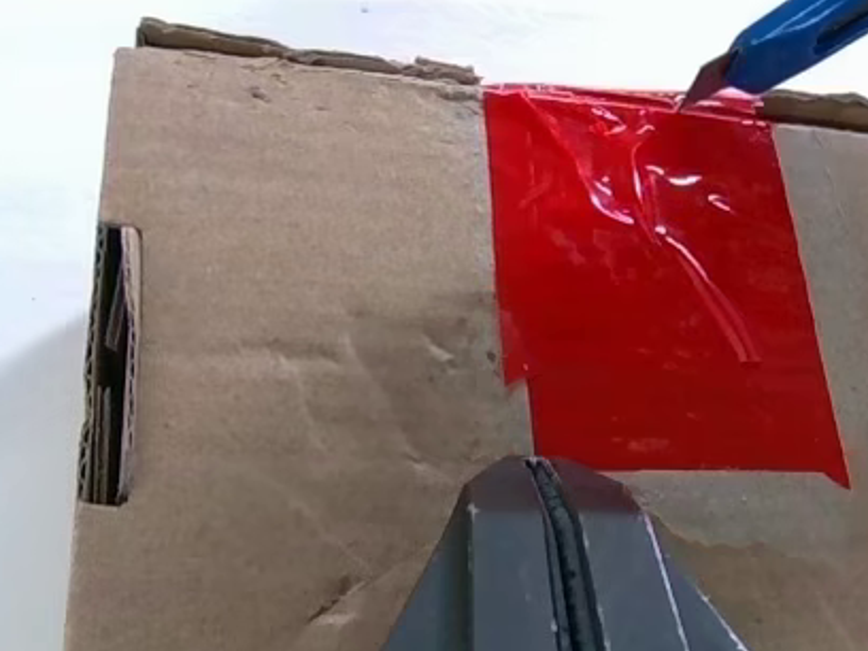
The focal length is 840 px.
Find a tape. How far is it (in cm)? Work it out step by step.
Position in the image: (660, 281)
Edges: (652, 94), (678, 468)
Apparent size = sqrt((678 - 652)**2 + (468 - 94)**2) = 375 px
True size ~ 5.6 cm
Distance = focal length * true size / apparent size = 840 * 5.6 / 375 = 12.5 cm
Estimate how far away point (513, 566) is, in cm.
7.0
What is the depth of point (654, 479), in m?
0.113
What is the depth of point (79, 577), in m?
0.091
